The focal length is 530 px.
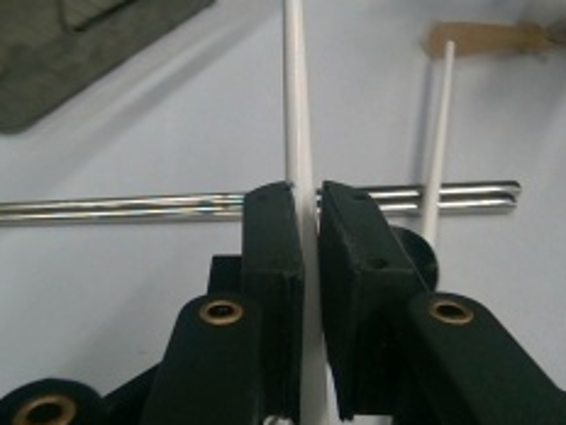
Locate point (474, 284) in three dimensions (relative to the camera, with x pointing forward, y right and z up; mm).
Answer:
(212, 75, -28)

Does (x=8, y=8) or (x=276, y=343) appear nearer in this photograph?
(x=276, y=343)

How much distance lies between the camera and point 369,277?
0.254ft

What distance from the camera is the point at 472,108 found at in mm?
281

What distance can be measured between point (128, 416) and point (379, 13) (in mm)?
305

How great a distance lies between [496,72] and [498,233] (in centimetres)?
12.1

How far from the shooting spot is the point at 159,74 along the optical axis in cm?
24.6

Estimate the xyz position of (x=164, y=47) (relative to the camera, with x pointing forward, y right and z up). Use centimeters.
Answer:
(25.9, -5.9, 8.2)

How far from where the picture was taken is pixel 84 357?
6.38 inches

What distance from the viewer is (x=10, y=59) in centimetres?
18.2

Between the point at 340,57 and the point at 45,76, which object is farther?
the point at 340,57

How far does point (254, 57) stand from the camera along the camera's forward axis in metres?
0.269

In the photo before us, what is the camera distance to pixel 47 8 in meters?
0.183

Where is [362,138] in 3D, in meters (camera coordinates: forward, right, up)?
(0.250, 0.037, 0.035)

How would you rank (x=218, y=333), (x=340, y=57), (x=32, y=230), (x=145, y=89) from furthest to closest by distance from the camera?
(x=340, y=57)
(x=145, y=89)
(x=32, y=230)
(x=218, y=333)

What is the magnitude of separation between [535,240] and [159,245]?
159 mm

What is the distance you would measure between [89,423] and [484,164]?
0.779ft

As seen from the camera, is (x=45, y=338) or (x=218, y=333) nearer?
(x=218, y=333)

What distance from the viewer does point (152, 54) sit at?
0.833ft

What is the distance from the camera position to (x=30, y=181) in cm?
19.6

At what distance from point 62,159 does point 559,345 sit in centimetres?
20.3

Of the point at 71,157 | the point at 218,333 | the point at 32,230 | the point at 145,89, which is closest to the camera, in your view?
the point at 218,333

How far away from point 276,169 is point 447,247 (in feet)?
0.254
